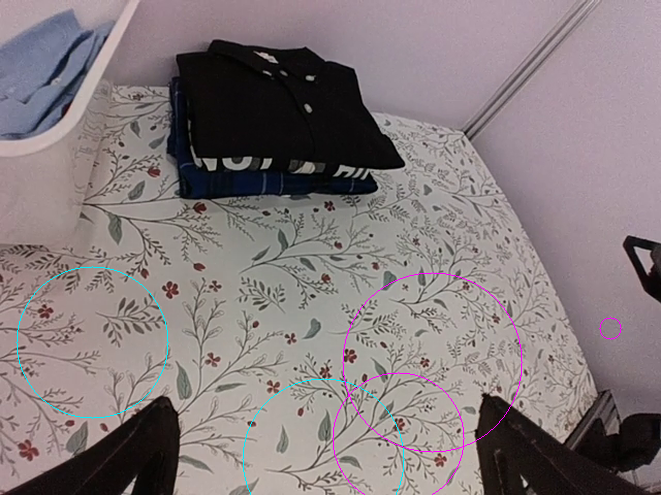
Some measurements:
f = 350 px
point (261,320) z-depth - 34.4 cm
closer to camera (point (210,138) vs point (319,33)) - point (210,138)
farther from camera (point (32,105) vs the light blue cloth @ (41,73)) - the light blue cloth @ (41,73)
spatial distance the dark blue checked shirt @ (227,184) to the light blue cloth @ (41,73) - 25.8 cm
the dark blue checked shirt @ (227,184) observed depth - 38.3 cm
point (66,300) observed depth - 26.1 cm
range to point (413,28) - 52.4 cm
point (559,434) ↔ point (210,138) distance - 66.1 cm
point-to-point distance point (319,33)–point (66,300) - 49.8 cm
